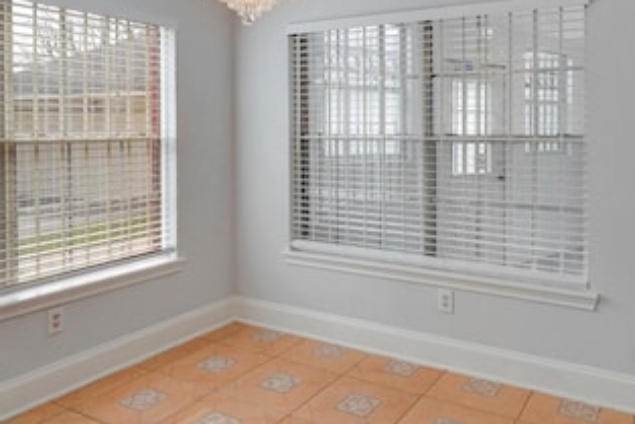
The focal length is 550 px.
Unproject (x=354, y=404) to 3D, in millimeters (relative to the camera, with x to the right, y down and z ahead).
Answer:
(194, 921, 2817)

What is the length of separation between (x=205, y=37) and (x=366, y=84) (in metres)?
1.13

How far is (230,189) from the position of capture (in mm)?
3904

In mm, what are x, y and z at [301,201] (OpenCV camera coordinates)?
(-91, -81, 3663)

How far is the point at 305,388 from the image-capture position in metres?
3.00

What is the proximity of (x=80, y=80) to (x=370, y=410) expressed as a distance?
2259 mm

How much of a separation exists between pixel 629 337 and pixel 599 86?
121cm

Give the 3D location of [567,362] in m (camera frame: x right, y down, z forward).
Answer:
(1.26, 0.74, 2.76)

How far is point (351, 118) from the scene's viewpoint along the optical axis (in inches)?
132

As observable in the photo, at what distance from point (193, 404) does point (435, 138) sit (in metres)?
1.84

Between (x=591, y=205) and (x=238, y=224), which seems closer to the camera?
(x=591, y=205)

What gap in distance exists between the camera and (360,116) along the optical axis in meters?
3.32

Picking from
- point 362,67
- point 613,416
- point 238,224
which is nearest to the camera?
point 613,416

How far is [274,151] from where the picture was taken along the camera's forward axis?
3.68 metres

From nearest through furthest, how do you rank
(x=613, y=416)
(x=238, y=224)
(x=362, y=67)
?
(x=613, y=416) → (x=362, y=67) → (x=238, y=224)

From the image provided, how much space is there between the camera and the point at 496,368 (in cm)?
297

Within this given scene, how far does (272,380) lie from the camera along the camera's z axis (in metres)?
3.10

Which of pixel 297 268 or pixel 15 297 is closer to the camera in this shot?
pixel 15 297

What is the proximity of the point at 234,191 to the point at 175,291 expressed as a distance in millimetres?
760

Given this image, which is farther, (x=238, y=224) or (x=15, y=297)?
(x=238, y=224)

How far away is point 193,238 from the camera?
145 inches

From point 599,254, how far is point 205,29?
2693mm

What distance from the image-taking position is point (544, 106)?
2.67 m
